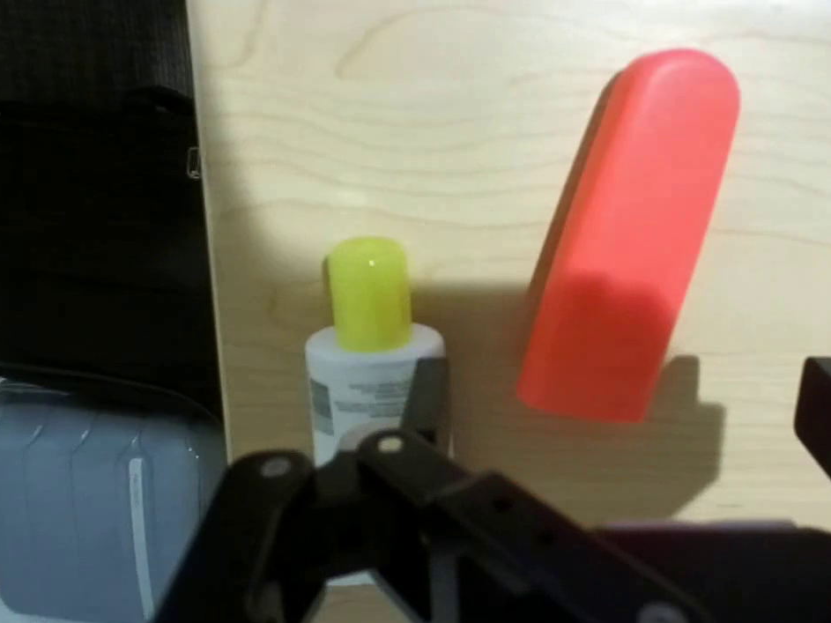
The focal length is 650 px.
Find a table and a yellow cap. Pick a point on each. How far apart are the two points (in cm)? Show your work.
Table: pixel (819, 131), depth ≈ 19.1 cm
Yellow cap: pixel (369, 290), depth ≈ 18.0 cm
Difference across the image ≈ 13.9 cm
Depth difference = 19.1 − 18.0 = 1.1 cm
Straight-line distance = √(difference across the image² + depth difference²) = √(13.9² + 1.1²) = 13.9 cm
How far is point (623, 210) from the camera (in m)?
0.176
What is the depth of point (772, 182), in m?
0.195
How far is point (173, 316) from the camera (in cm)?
73.5
